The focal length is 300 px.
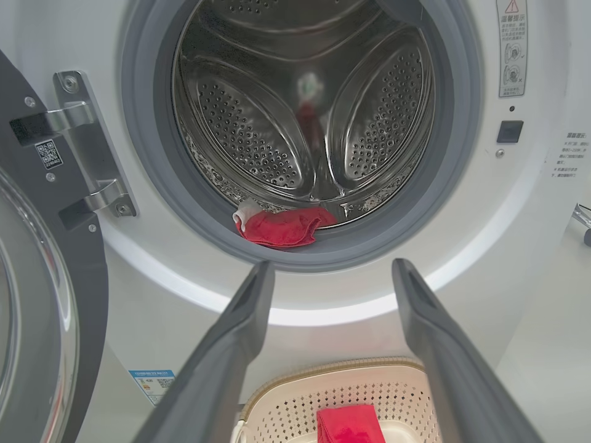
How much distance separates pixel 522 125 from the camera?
0.859 ft

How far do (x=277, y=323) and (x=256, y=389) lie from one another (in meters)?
0.116

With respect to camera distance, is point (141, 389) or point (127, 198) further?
point (141, 389)

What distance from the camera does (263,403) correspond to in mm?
415

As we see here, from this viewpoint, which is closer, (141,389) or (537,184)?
(537,184)

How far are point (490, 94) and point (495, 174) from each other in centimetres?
8.0

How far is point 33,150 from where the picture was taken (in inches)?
9.08

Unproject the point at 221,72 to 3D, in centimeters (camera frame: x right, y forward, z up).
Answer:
(-13.2, 56.2, 26.8)

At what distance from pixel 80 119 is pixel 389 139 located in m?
0.512

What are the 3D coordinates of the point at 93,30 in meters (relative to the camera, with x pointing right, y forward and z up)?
(-0.150, 0.238, 0.143)

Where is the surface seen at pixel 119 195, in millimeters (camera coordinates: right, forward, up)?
(-171, 311, 25)

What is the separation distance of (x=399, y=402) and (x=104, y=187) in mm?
461

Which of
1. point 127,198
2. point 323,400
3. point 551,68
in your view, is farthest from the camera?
point 323,400

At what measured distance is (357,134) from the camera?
60.7cm

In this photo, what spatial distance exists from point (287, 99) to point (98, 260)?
1.370 ft

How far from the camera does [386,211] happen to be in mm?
323

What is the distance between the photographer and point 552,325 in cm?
64.7

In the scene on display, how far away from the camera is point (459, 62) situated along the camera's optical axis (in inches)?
9.60

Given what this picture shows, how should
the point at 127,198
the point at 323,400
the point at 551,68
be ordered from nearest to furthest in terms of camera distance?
the point at 551,68 → the point at 127,198 → the point at 323,400

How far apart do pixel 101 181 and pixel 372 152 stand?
1.589ft

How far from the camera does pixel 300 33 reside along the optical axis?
0.501m

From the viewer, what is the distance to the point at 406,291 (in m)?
0.085
